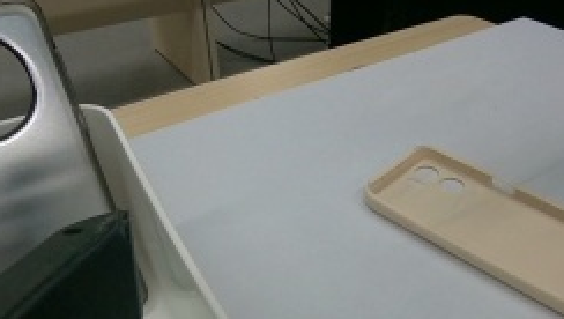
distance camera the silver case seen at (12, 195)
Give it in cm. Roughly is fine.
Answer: 25
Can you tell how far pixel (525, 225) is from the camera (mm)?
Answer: 322
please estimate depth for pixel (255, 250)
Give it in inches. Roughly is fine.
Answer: 12
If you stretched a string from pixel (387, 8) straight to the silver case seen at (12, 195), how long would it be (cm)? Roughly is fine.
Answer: 147
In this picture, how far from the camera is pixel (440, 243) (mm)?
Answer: 307
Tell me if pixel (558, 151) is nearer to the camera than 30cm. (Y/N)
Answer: N.
